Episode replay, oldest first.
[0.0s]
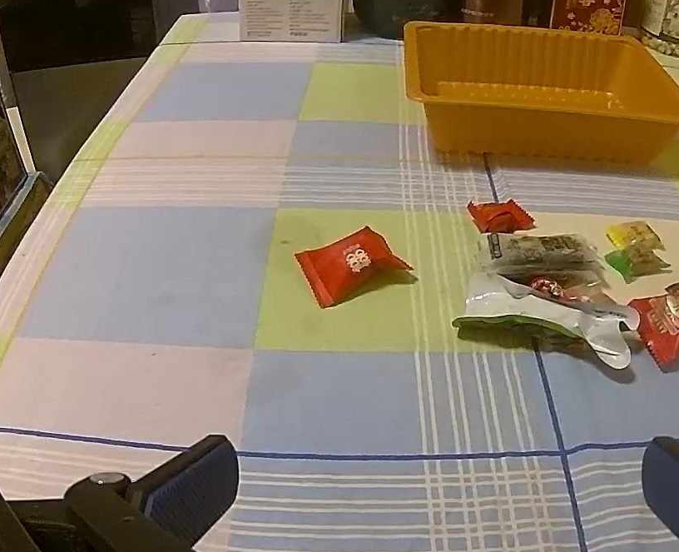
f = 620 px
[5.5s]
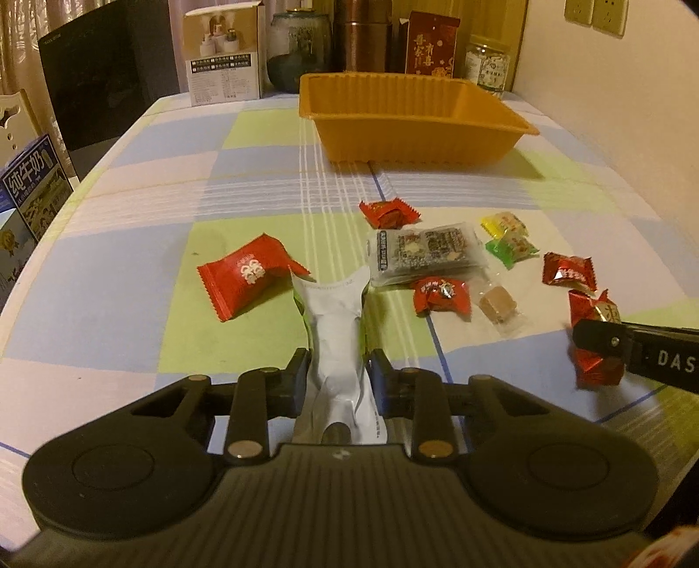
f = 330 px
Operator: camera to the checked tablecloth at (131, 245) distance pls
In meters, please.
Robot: 0.246
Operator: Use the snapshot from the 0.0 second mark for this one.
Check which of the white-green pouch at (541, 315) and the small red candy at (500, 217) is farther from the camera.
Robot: small red candy
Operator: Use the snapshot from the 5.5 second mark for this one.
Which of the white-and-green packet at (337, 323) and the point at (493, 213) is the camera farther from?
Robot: point at (493, 213)
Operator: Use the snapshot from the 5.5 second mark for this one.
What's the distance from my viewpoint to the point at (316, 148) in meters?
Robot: 0.369
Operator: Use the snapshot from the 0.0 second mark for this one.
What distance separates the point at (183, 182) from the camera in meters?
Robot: 0.514
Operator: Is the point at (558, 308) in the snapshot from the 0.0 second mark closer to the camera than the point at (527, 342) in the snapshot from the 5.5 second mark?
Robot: No
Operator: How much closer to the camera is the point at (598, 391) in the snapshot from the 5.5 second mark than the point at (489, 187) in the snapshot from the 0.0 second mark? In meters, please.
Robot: 0.348
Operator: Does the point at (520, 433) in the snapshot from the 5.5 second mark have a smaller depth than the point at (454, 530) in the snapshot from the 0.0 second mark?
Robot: Yes
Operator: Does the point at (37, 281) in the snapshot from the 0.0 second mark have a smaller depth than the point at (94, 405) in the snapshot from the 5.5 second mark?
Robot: No
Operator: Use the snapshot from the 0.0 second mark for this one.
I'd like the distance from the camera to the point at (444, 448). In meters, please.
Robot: 0.318
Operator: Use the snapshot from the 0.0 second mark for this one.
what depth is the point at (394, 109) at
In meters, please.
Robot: 0.611
